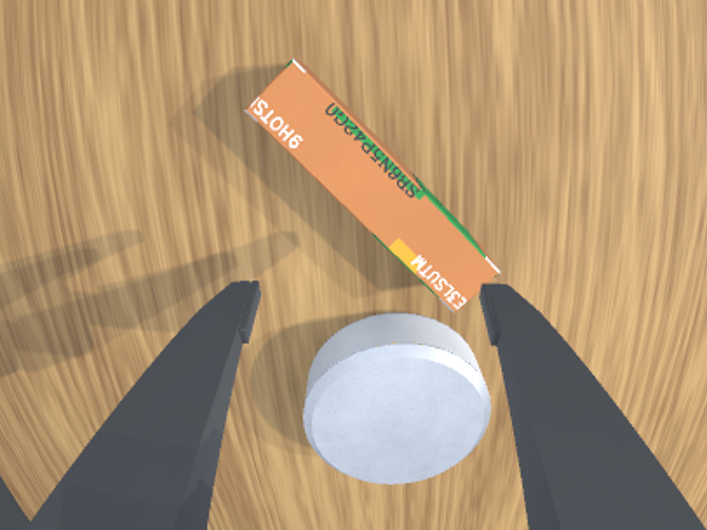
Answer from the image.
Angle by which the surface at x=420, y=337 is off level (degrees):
89
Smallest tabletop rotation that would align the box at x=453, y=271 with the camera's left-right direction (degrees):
45
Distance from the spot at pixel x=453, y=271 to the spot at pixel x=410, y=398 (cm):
5.9
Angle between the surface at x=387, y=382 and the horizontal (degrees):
0
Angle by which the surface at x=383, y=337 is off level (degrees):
89
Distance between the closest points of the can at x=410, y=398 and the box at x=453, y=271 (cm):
1.7
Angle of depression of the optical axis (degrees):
68
